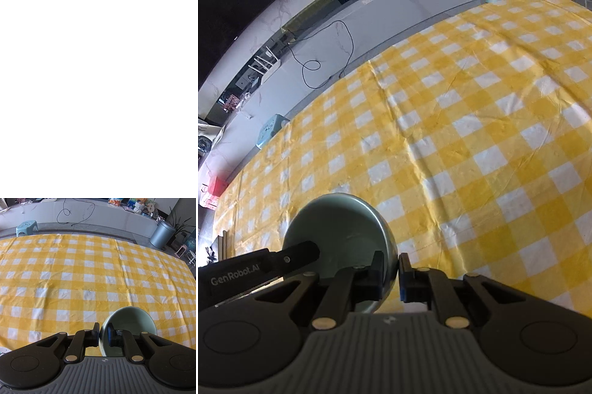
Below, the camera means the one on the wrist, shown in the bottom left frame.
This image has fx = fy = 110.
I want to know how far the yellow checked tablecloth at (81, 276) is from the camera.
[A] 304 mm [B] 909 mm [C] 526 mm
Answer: [A]
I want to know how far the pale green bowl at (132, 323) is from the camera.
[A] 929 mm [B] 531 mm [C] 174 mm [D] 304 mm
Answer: [C]
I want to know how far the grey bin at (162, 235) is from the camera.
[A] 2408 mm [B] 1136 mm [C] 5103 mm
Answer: [B]
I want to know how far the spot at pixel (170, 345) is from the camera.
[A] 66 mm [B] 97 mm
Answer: [A]
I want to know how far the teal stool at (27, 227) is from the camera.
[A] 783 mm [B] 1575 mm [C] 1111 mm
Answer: [A]
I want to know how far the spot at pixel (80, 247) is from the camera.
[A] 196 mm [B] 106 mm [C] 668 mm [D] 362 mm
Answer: [D]
